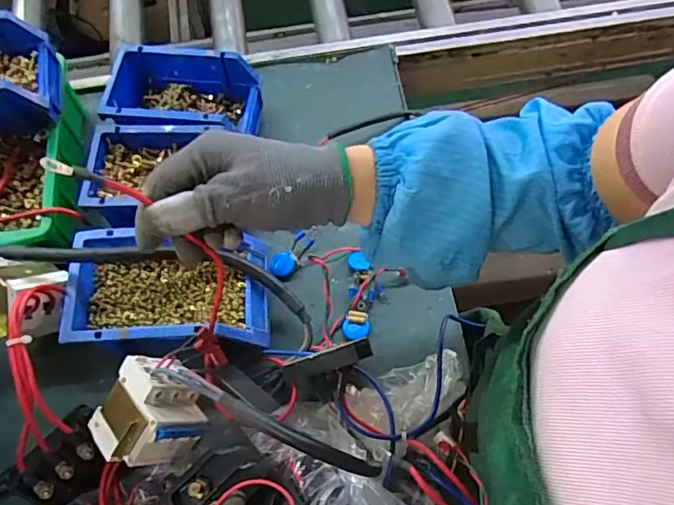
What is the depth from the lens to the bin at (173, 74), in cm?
59.6
